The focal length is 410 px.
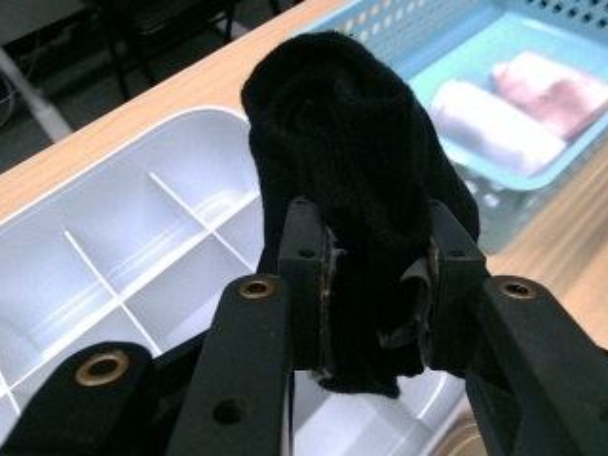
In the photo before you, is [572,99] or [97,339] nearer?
[97,339]

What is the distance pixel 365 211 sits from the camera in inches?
3.45

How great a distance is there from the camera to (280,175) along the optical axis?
0.342 feet

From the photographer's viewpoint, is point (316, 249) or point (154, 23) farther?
point (154, 23)

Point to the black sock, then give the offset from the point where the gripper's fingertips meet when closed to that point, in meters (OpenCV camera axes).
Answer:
(350, 160), offset (-0.008, -0.022, -0.022)

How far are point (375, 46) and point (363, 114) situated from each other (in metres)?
0.316

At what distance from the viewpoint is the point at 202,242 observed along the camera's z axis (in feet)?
0.801

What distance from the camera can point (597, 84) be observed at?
0.285m

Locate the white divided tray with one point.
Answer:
(76, 266)

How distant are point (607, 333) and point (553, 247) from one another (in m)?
0.062

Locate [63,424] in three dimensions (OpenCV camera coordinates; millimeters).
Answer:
(-29, 23, 51)

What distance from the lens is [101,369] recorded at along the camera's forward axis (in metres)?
0.063

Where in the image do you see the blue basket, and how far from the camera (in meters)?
[589, 143], 0.210 meters

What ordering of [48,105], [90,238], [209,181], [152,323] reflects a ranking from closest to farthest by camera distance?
[152,323] < [90,238] < [209,181] < [48,105]

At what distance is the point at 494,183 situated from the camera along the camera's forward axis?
0.671 feet

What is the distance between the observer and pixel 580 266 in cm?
25.6

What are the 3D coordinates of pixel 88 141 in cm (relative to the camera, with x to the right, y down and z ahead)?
(-20.0, -8.1, 39.9)

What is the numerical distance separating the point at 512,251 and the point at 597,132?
3.59 inches

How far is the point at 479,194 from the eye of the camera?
0.776 ft

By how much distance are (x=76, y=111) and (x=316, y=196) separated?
68.99 inches
